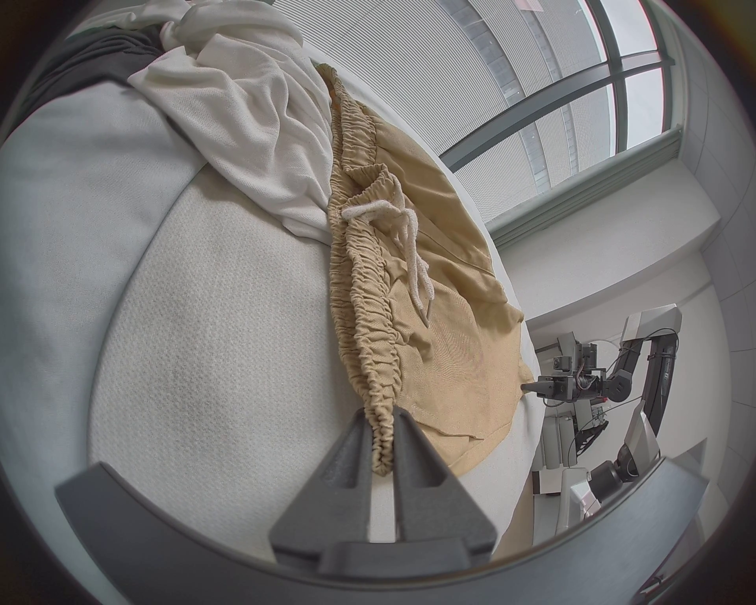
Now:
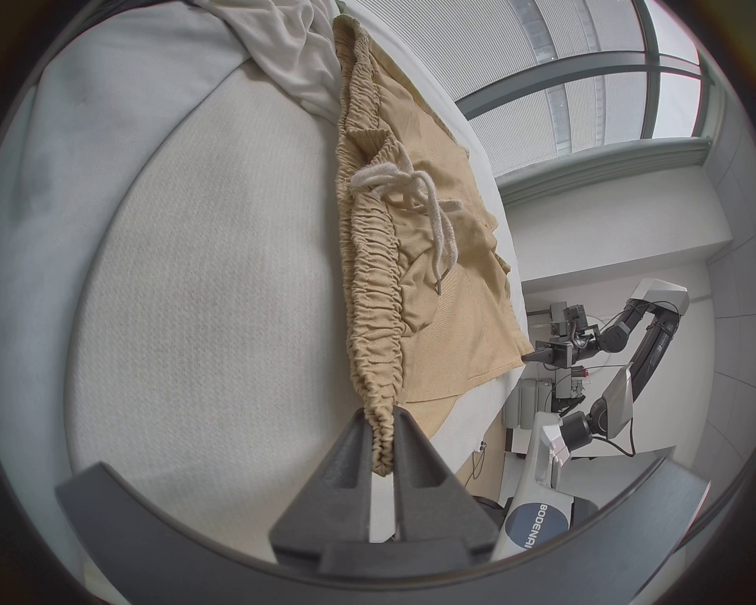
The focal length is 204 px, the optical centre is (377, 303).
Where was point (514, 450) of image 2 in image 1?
[543, 492]
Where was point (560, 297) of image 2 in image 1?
[566, 328]
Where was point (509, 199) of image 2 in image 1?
[501, 242]
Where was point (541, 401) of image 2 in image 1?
[565, 437]
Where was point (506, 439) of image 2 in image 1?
[534, 483]
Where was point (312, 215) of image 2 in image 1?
[314, 413]
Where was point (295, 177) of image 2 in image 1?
[284, 361]
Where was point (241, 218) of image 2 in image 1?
[229, 464]
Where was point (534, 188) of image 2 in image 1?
[523, 227]
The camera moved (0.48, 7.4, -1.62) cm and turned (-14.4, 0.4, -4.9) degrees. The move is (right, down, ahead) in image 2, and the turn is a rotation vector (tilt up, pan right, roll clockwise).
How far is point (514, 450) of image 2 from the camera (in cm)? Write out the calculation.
Same point in image 1: (543, 492)
Lens distortion: too large to triangulate
Depth ≈ 203.1 cm
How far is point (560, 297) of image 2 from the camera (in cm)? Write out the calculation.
Same point in image 1: (566, 328)
Lens distortion: too large to triangulate
Depth ≈ 192.4 cm
